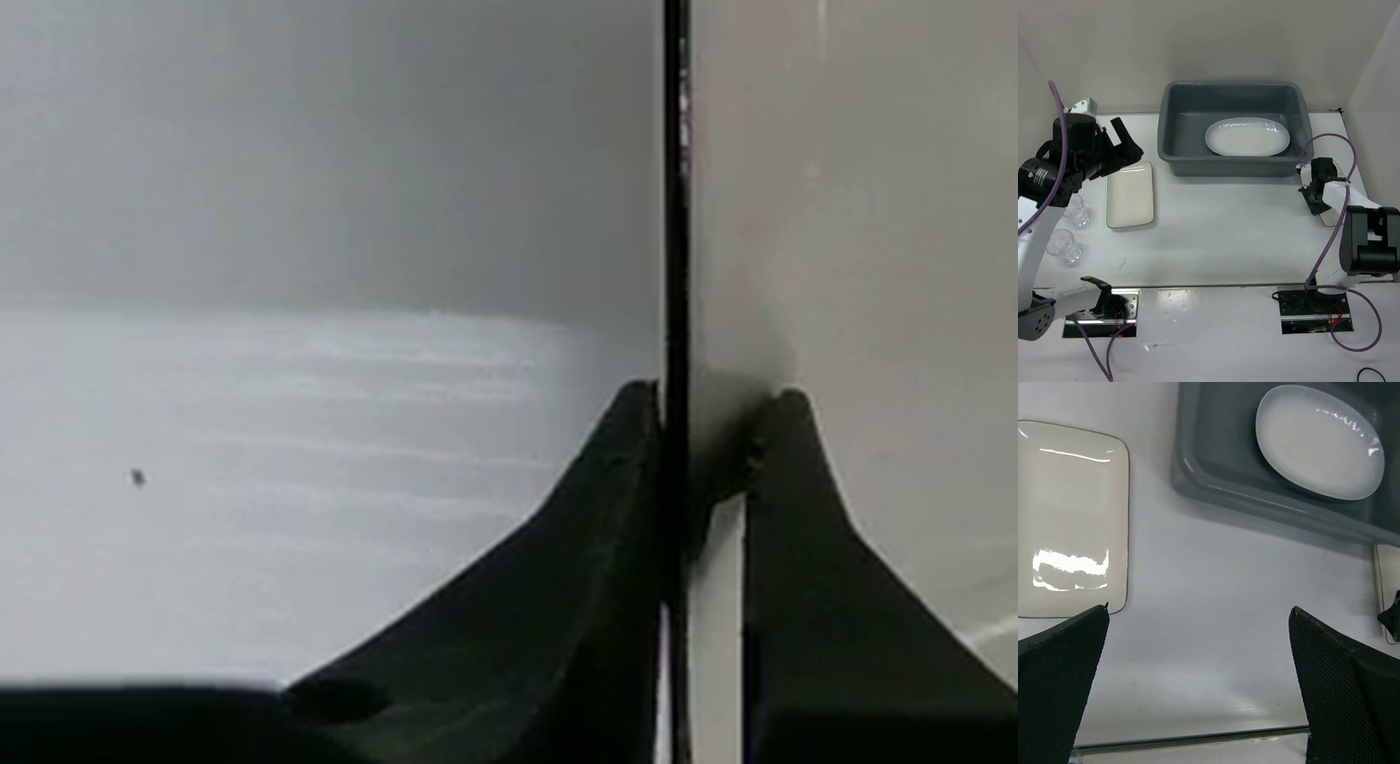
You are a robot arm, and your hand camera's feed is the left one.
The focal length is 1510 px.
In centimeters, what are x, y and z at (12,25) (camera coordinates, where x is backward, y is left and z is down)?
(-13.0, 4.0, -3.0)

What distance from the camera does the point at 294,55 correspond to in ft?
0.44

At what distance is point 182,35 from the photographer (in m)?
0.13

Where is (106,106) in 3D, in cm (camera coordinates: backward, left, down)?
(-13.6, 3.4, -2.4)

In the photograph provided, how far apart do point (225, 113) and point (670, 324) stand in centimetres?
5.1

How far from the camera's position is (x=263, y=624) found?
0.585 ft

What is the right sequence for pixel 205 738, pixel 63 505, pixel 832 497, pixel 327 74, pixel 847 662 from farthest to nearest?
pixel 63 505 > pixel 327 74 > pixel 832 497 > pixel 847 662 > pixel 205 738

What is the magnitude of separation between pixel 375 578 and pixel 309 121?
0.06 meters

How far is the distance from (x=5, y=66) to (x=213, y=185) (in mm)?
20

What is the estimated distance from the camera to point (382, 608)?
0.18m

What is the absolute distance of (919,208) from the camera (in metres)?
0.16

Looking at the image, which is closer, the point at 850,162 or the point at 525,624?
the point at 525,624

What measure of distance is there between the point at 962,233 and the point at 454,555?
0.07 m

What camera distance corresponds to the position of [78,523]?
0.17 m

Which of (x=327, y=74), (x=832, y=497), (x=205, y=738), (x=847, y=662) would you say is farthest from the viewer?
(x=327, y=74)

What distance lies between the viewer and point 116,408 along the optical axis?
15.7cm

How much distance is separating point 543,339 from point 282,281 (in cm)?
2.7

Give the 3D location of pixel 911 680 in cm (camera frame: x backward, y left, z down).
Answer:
(-8.0, -2.1, 1.6)

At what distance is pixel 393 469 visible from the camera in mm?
167

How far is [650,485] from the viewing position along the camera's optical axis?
0.12 metres

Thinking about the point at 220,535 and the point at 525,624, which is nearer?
the point at 525,624

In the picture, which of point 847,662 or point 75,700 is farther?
point 847,662

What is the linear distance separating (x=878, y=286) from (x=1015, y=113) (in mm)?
25
